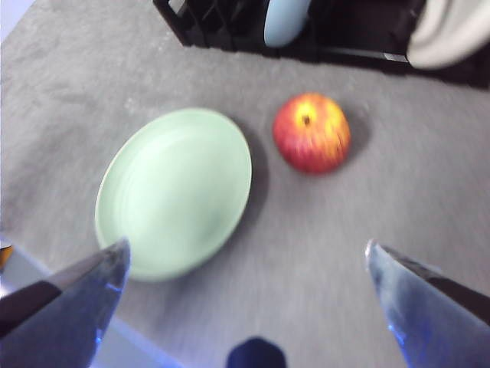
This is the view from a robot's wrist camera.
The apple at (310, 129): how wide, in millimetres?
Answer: 67 mm
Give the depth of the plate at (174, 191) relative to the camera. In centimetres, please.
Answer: 41.7 cm
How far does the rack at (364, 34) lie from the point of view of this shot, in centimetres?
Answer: 40.4 cm
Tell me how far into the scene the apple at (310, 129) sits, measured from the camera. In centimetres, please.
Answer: 31.1 cm
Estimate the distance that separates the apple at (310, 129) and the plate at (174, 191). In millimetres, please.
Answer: 190 mm
